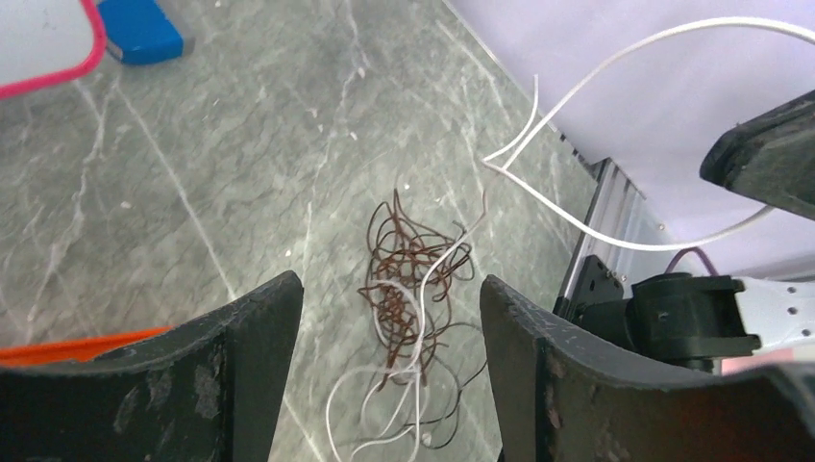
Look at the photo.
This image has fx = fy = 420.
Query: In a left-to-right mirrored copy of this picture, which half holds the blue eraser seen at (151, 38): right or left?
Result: Right
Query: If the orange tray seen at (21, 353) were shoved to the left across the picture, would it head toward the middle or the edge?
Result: The edge
